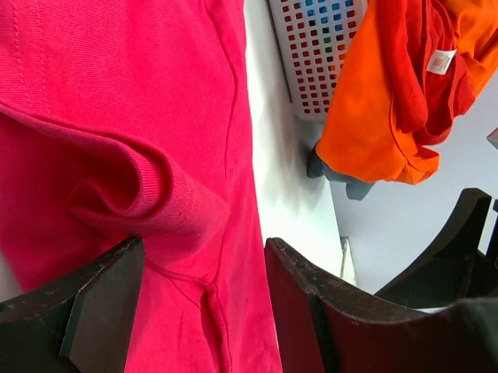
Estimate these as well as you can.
Input: Which side of the image should the orange t-shirt seen at (375, 111) move toward to become horizontally centred?
Output: left
Input: Which is it in the photo: is the orange t-shirt seen at (375, 111) up or down from the basket seen at (317, 40)?
Output: down
Input: Answer right or left: which side of the basket seen at (317, 40) is the gripper on in the image?
Output: left
